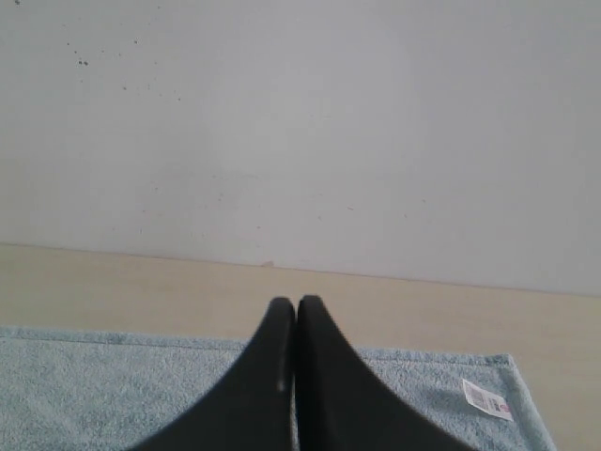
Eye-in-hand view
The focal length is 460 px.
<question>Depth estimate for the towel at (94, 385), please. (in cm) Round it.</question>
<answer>Approx. 47 cm.</answer>
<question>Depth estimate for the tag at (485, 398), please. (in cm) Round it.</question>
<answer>Approx. 44 cm.</answer>
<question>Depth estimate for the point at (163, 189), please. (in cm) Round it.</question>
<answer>Approx. 73 cm.</answer>
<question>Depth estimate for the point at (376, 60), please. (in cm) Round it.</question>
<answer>Approx. 60 cm.</answer>
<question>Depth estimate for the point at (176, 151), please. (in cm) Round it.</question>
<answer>Approx. 70 cm.</answer>
